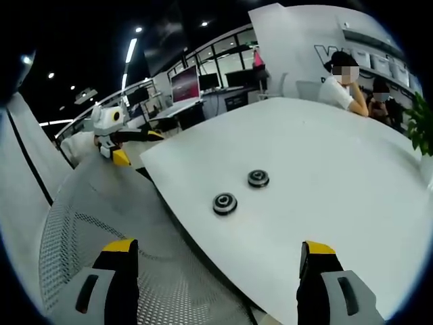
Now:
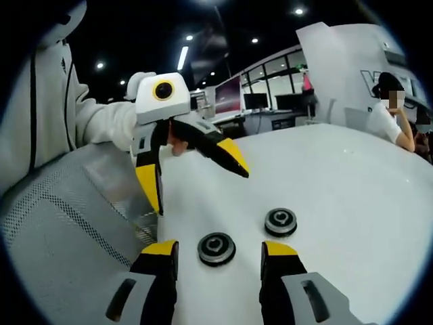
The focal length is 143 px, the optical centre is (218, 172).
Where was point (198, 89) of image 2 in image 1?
[146, 78]
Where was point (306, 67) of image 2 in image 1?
[256, 43]
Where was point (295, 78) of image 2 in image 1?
[245, 55]
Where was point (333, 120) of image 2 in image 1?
[286, 92]
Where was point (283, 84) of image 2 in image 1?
[232, 61]
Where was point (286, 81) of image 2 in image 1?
[236, 58]
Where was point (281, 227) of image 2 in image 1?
[259, 180]
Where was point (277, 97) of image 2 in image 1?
[227, 74]
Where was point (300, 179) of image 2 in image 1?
[262, 148]
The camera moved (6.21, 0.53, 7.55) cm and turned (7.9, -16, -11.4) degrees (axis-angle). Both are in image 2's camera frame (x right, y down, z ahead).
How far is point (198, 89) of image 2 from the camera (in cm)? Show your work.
In image 1: (146, 78)
Lens distortion: too large to triangulate
Depth ≈ 486.6 cm
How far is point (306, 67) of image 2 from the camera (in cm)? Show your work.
In image 1: (256, 43)
Lens distortion: too large to triangulate
Depth ≈ 209.6 cm
